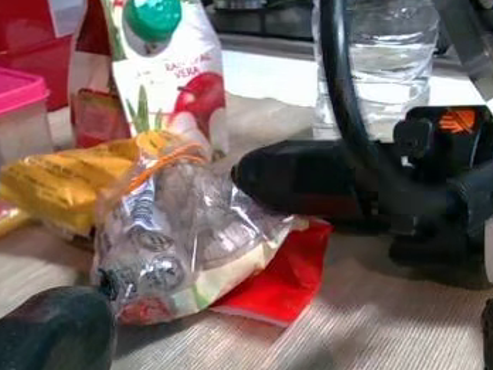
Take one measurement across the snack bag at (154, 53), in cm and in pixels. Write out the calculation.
True size ≈ 7.7 cm
Endpoints: (72, 53), (220, 53)
Size in the image = 220 - 72 = 148 px
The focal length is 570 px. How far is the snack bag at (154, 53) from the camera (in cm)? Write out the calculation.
Depth = focal length * true size / size in the image = 570 * 7.7 / 148 = 29.7 cm
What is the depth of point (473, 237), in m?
0.202
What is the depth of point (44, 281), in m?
0.235
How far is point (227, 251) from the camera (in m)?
0.199
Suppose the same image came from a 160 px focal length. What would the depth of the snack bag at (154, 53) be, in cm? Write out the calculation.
Depth = focal length * true size / size in the image = 160 * 7.7 / 148 = 8.3 cm
